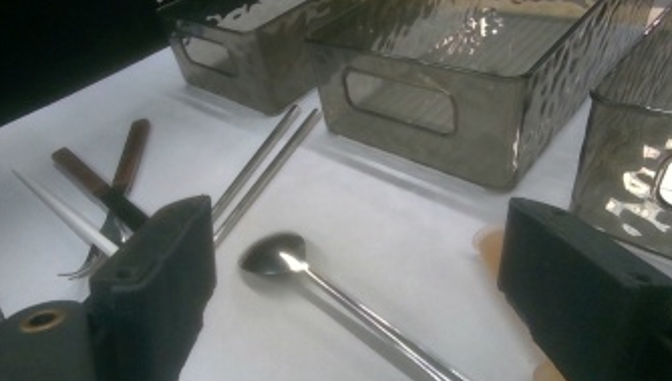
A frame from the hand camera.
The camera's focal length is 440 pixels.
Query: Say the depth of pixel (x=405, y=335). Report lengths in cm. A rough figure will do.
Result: about 21 cm
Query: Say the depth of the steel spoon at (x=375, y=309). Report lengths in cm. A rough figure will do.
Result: about 22 cm
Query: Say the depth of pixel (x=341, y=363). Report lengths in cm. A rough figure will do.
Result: about 20 cm
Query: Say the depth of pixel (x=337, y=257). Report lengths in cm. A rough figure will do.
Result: about 25 cm
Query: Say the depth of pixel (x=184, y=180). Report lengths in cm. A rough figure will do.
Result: about 33 cm
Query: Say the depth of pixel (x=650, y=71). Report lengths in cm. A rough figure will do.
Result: about 26 cm
